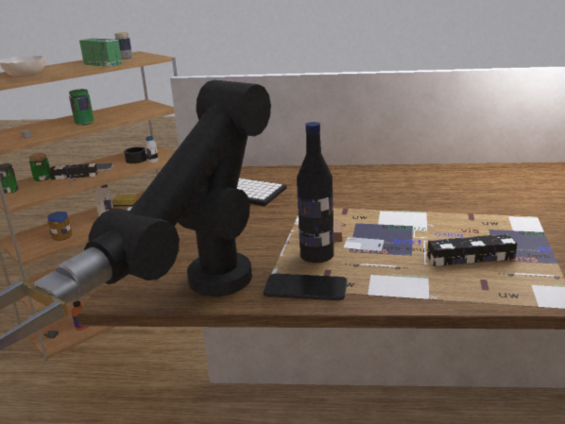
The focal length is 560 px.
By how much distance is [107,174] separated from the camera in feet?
7.894

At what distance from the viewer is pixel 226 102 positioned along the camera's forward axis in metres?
1.060

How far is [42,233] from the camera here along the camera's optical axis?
2.428m

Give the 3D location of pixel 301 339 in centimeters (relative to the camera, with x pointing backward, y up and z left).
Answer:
(-207.7, -46.5, -7.1)

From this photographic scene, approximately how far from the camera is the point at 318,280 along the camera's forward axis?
3.757 feet

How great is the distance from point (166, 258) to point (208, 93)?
0.339 metres

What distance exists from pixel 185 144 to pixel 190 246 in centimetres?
37.0

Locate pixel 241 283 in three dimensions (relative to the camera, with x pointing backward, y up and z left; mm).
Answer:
(-1139, -143, 82)

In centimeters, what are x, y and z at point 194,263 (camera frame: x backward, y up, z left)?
(-118.6, -10.8, 18.3)

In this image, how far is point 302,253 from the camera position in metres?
1.237

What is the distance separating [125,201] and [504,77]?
1744 millimetres

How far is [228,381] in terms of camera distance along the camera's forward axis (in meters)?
2.194

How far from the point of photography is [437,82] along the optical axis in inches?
64.53

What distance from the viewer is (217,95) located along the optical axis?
107.5 cm

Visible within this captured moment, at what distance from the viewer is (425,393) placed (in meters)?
2.081
